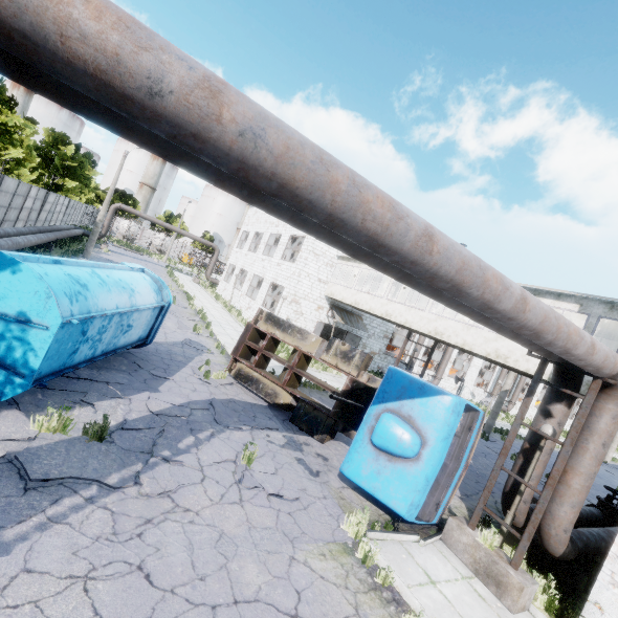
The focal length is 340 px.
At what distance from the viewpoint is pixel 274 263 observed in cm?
2733

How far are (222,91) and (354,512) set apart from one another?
25.4 feet

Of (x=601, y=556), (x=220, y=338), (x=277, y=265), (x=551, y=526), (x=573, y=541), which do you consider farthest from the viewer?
(x=277, y=265)

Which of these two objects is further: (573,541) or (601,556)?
(601,556)

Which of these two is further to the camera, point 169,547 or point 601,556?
point 601,556

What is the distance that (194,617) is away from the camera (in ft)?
13.4

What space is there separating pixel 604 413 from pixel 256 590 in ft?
24.7

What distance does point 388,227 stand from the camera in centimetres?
326

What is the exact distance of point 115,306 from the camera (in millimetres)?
8000

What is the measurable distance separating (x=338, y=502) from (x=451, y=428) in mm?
3049

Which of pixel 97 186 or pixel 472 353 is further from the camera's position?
pixel 97 186

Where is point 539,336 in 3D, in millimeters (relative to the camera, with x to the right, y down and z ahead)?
(3506, 415, 5106)

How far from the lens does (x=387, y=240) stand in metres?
3.35

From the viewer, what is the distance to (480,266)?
402 cm

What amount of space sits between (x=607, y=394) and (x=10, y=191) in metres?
30.1

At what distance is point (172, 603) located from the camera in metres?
4.13

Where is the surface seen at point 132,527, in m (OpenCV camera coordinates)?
(-2.58, 3.18, 4.92)

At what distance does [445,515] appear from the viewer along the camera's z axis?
913cm

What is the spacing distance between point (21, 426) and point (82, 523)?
241cm

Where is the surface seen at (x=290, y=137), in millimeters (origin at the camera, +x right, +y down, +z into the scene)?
(-147, -1368, 2657)

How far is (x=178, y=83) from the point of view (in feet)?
7.26

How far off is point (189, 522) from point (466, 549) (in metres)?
6.00

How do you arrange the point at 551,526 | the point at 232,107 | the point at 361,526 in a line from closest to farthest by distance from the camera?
the point at 232,107
the point at 361,526
the point at 551,526
